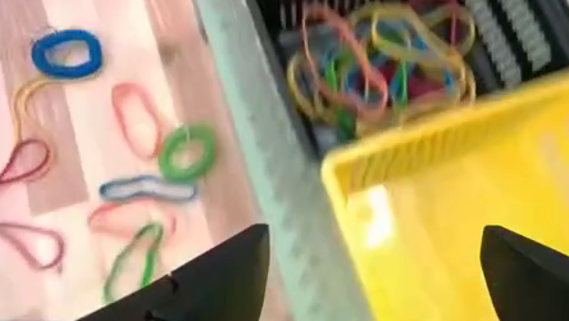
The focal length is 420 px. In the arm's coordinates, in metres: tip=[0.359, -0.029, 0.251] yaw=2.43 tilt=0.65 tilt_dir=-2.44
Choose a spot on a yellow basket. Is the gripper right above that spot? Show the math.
Yellow basket: pixel (453, 220)
Spot straight below the gripper: (330, 268)
Offset right in the image ≈ 0.073 m
Offset up in the image ≈ 0.029 m
Image right, in the arm's axes = (cos(yaw), sin(yaw)) = (cos(2.43), sin(2.43)) = (-0.757, 0.653)
Image up, in the arm's axes = (-sin(yaw), cos(yaw)) = (-0.653, -0.757)
Move = offset right · image right + offset up · image up = 0.073 · (-0.757, 0.653) + 0.029 · (-0.653, -0.757) = (-0.074, 0.026) m
New position = tip + move = (0.359, -0.029) + (-0.074, 0.026) = (0.285, -0.003) m
Length of the move = √((-0.074)² + 0.026²) = 0.078 m
Lined up (within 0.02 m)? 0.078 ≥ 0.02, so no
